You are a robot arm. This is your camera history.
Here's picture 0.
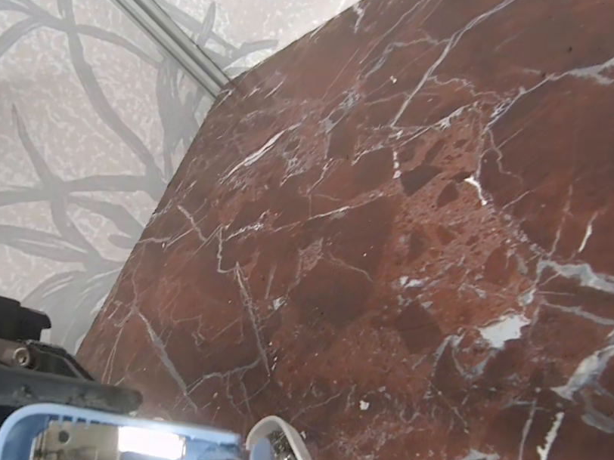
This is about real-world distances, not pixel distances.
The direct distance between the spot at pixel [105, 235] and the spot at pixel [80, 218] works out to 4.2 centimetres.
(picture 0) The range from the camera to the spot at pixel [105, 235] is 72.4 centimetres.
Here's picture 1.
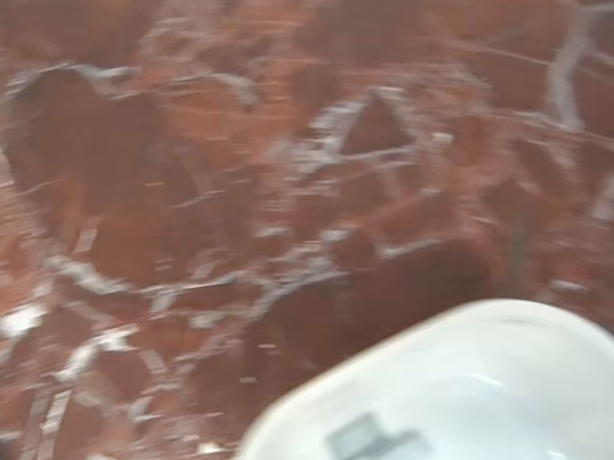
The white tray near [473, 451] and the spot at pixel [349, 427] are 5.8 centimetres apart.
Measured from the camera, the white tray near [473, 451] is 24.4 centimetres away.
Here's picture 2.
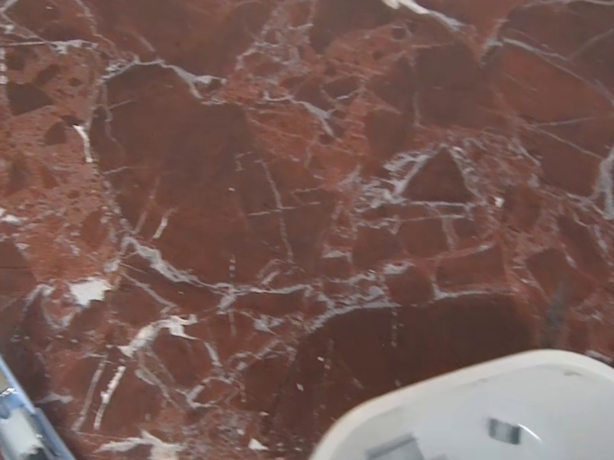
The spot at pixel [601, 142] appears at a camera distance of 37.5 centimetres.
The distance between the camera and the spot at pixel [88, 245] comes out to 27.7 centimetres.
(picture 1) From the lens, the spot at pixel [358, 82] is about 32.0 centimetres away.
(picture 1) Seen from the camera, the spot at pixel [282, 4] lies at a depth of 33.8 centimetres.
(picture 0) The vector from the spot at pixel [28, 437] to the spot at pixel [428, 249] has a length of 24.4 centimetres.
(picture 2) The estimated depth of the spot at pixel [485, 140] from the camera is 35.9 centimetres.
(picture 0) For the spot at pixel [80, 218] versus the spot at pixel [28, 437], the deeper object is the spot at pixel [80, 218].
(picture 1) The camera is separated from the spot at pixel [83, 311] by 25.7 centimetres.
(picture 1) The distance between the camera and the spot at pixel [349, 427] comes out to 24.4 centimetres.
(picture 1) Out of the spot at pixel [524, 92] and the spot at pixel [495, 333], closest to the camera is the spot at pixel [495, 333].
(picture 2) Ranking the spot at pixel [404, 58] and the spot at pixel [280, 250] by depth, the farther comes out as the spot at pixel [404, 58].
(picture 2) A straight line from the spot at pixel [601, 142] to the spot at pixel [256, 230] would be 24.1 centimetres long.
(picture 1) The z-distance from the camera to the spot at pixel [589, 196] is 30.2 centimetres.
